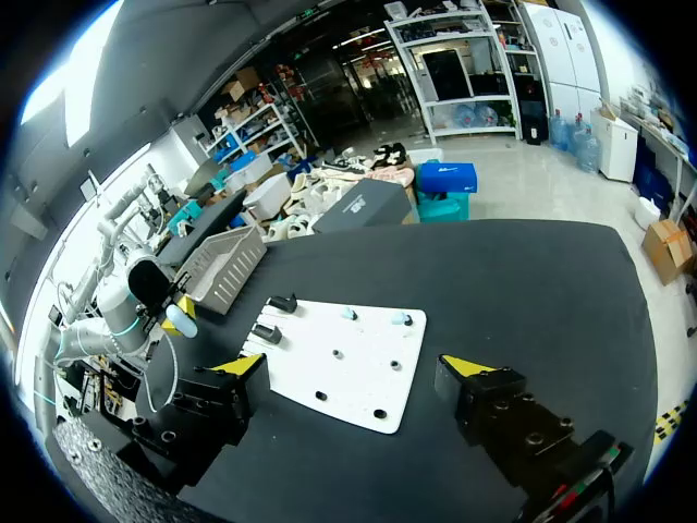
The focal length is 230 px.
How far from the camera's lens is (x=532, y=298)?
23.1 centimetres

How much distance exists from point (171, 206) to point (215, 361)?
1.37m

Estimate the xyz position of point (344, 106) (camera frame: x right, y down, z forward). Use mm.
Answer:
(-160, -3107, 3439)

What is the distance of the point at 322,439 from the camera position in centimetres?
22.5

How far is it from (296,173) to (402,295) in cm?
327.0

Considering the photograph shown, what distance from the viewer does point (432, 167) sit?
3.910ft

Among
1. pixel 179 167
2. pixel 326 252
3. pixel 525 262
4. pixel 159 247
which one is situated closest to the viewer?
pixel 525 262

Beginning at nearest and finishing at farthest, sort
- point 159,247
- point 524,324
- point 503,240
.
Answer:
1. point 524,324
2. point 503,240
3. point 159,247

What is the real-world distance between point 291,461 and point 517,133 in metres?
3.29

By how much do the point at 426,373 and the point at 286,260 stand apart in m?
0.39

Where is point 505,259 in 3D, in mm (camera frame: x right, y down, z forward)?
(224, -20, 284)

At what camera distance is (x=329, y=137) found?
12.098 ft

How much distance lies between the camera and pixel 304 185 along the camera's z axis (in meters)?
1.14

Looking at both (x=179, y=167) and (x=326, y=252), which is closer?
(x=326, y=252)

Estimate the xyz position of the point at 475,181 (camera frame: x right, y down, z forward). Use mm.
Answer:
(664, -503, 1053)

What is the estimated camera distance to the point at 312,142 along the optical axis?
3.34m

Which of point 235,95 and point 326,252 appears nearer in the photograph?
point 326,252

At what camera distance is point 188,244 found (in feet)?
3.86

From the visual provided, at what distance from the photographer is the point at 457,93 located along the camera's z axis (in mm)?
1873

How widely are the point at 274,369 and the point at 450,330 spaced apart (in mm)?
256

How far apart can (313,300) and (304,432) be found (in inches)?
8.62

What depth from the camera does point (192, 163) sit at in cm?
365.1

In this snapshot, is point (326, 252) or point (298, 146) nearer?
point (326, 252)
